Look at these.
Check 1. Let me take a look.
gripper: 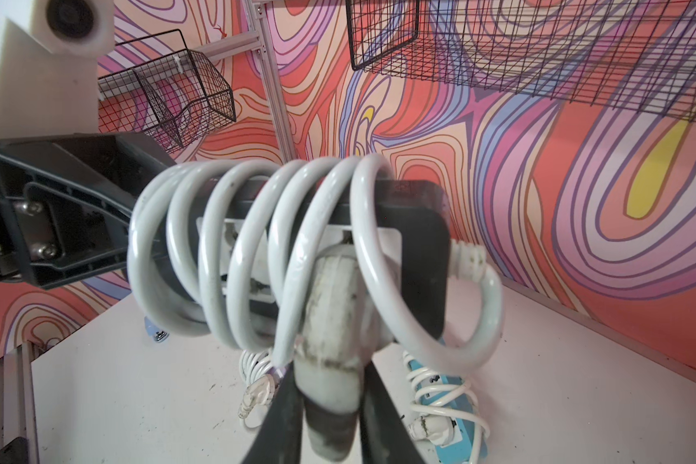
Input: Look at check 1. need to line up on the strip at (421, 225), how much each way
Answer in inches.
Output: right: 1.1 inches, up: 1.9 inches
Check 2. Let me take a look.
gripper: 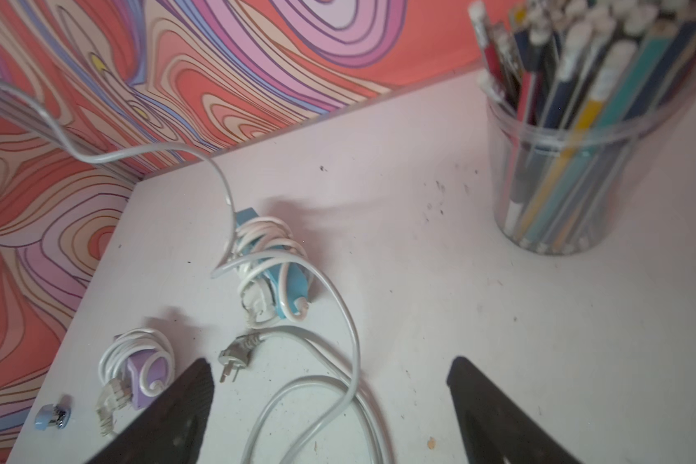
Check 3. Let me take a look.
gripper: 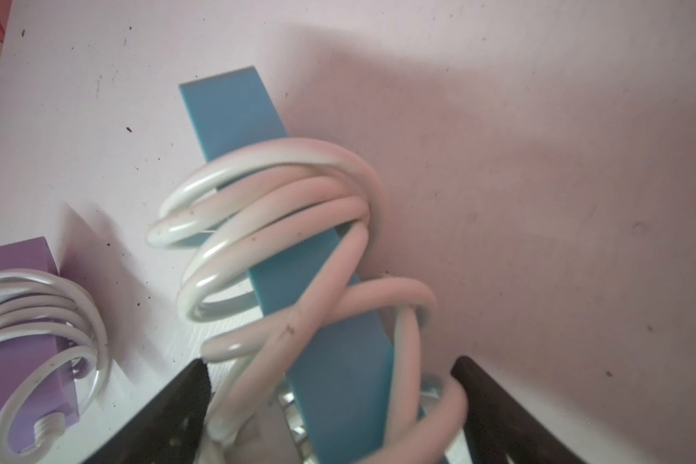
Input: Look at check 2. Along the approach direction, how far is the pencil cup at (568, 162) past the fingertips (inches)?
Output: 3.3 inches
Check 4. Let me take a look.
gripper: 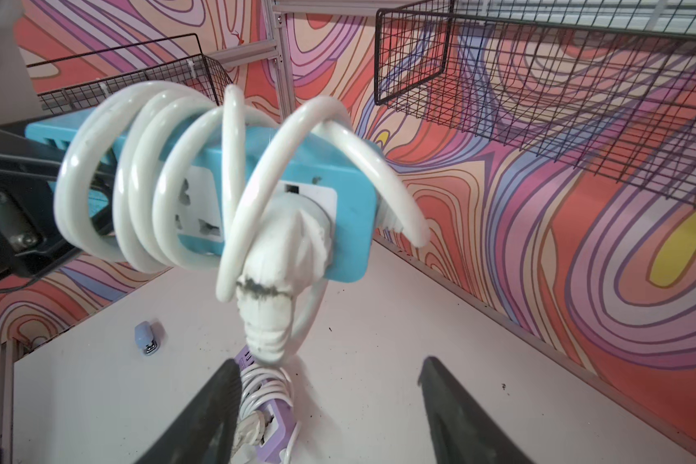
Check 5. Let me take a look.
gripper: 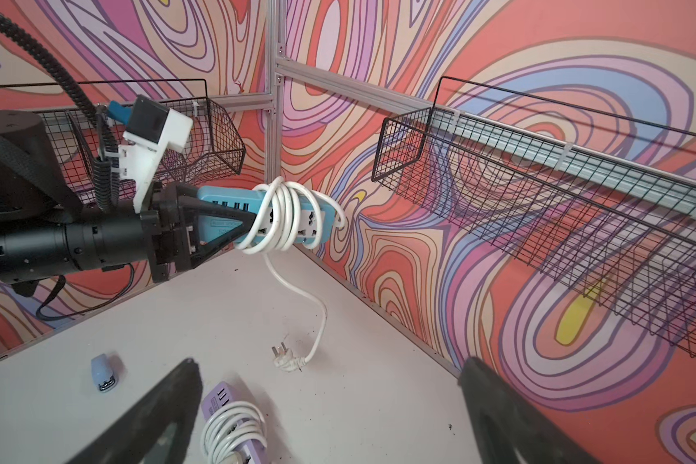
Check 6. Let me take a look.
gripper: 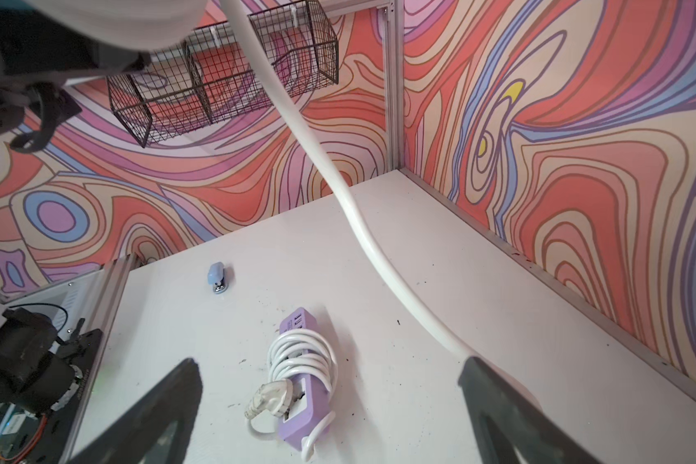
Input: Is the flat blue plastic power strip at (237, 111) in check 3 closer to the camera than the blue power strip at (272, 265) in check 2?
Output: yes
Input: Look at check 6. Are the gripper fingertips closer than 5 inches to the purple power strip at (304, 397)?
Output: no
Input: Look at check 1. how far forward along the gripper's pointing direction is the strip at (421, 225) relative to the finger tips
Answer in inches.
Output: 0.5 inches
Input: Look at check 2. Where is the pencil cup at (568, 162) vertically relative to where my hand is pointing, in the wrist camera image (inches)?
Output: up: 1.8 inches
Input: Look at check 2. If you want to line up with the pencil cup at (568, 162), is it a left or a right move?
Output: right
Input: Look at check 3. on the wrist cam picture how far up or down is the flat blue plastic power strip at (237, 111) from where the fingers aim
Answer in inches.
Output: up: 2.9 inches
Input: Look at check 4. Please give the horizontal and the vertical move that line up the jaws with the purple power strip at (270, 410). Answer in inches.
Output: left: 3.2 inches, down: 11.7 inches
